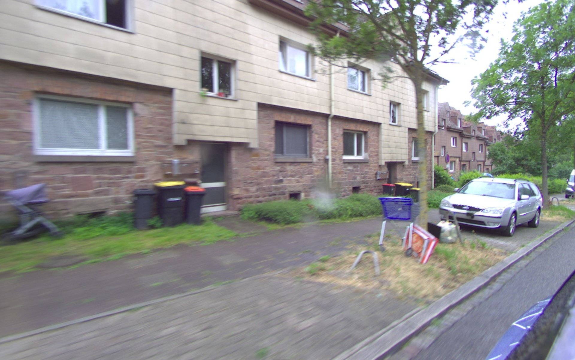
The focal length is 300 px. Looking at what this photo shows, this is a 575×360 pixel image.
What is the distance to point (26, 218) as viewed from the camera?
531cm

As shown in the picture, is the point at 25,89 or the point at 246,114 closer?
the point at 25,89

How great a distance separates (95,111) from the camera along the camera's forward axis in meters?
6.62

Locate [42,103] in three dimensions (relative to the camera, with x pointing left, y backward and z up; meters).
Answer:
(4.92, -6.05, 1.43)

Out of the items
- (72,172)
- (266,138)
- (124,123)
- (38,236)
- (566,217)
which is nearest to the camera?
(38,236)

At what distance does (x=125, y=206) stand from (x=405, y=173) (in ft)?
43.4

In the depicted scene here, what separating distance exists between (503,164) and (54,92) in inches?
1603

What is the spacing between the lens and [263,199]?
30.7 ft

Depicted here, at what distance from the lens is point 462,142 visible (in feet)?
113

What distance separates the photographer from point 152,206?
282 inches

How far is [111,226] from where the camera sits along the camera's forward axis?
6.25 meters

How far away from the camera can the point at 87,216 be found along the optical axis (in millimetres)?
6413

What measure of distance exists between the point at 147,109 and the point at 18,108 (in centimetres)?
232

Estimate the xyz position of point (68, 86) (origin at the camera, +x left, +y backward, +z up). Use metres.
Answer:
(4.41, -6.09, 1.78)

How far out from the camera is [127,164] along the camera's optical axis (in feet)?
22.4

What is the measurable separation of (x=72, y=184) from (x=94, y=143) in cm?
101

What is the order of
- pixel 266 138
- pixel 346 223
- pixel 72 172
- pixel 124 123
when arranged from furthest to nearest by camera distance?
pixel 266 138 > pixel 346 223 > pixel 124 123 > pixel 72 172

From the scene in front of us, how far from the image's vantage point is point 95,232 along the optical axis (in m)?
5.91

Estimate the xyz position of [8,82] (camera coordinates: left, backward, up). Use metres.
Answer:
(5.09, -5.51, 1.67)

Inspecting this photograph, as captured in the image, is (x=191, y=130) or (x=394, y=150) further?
(x=394, y=150)

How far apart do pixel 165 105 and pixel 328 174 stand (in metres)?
6.41

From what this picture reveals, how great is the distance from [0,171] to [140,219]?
2.53 meters

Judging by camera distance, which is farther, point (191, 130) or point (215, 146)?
point (215, 146)
